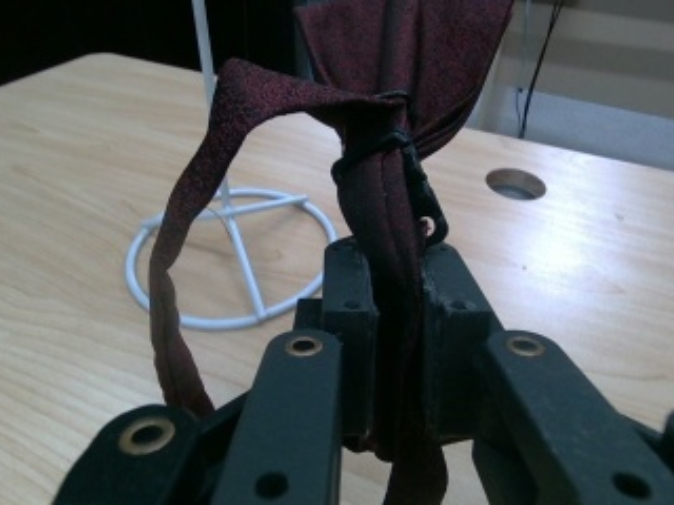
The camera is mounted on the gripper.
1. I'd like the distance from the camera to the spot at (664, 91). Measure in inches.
In this image, the depth of the spot at (664, 91) is roughly 48.2 in.
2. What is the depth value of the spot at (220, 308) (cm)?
The distance between the lens and the spot at (220, 308) is 26.9 cm.
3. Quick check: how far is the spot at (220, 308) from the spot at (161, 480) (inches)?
From the spot at (220, 308) to the spot at (161, 480) it is 8.8 in.
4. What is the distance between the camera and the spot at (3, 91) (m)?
The spot at (3, 91) is at a depth of 0.505 m.
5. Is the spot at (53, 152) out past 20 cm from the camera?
yep
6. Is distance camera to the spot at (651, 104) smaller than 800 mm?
nope
